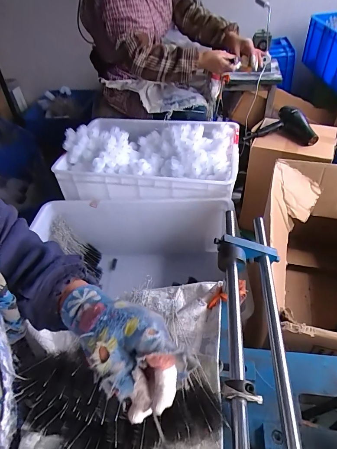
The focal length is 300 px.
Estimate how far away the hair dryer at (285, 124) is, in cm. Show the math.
Endpoints: (245, 135), (318, 140)
Real size: about 29.2 cm
Size in pixels = sqrt((318 - 245)^2 + (140 - 135)^2) = 73 px
Depth = focal length * real size / size in pixels = 300 * 29.2 / 73 = 120.0 cm
